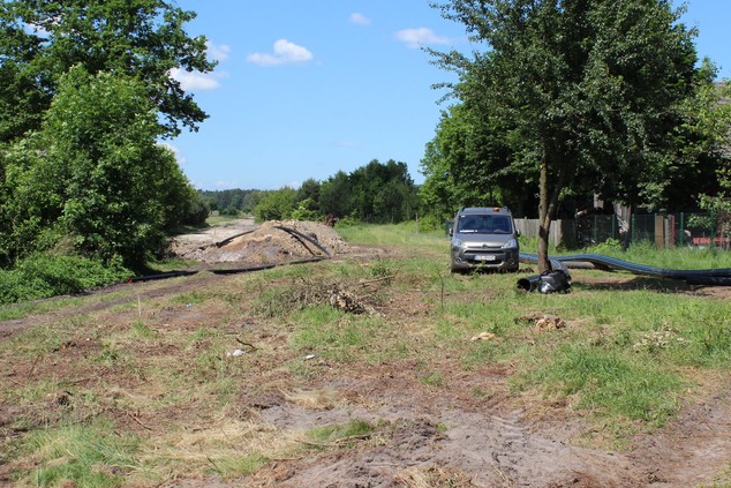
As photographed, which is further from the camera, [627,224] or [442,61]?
[627,224]

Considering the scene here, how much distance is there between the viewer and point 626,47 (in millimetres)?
18357

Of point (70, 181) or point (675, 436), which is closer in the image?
point (675, 436)

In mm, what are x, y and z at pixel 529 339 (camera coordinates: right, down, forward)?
(2520, 1465, 12935)

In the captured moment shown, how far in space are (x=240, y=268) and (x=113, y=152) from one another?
801cm

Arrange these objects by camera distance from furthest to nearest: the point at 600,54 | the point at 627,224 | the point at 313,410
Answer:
the point at 627,224, the point at 600,54, the point at 313,410

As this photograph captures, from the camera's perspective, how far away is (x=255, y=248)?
39.6 m

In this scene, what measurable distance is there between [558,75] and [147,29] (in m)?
23.3

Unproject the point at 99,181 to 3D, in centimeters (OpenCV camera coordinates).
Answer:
(-839, -197, 2615)

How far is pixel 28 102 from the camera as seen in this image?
36.7 metres

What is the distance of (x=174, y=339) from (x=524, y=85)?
9.85 m

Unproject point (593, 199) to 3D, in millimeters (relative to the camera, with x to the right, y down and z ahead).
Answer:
(11104, -2203, 40937)

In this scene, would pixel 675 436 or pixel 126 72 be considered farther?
pixel 126 72

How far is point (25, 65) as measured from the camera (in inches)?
1444

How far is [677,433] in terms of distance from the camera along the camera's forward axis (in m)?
8.14

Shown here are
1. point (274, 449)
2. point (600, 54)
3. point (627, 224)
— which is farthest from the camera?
point (627, 224)

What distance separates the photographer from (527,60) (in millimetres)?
18992

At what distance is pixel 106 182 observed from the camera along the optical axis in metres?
26.3

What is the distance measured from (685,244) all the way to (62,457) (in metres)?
24.7

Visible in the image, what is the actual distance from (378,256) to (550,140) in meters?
16.4

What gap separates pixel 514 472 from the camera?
7060 mm

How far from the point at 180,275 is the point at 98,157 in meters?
4.77

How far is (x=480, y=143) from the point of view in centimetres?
4073
